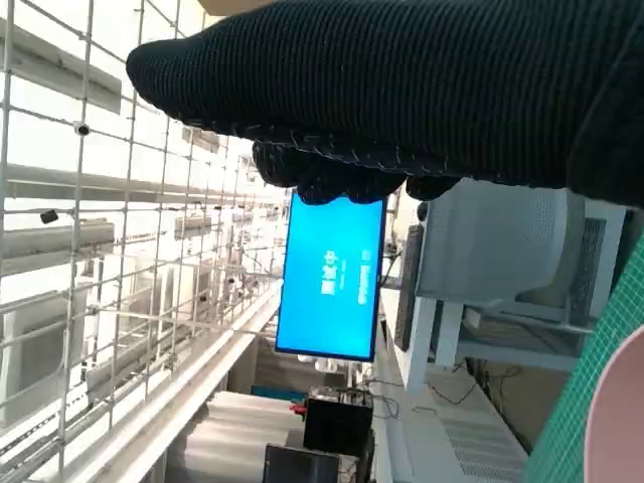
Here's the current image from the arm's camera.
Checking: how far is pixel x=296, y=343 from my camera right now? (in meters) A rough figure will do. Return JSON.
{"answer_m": 1.4}
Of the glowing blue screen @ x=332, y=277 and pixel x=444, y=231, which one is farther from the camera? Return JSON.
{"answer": "glowing blue screen @ x=332, y=277"}
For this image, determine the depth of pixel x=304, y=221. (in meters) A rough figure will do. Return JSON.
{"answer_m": 1.4}
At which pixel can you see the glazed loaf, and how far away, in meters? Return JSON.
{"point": null, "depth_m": null}
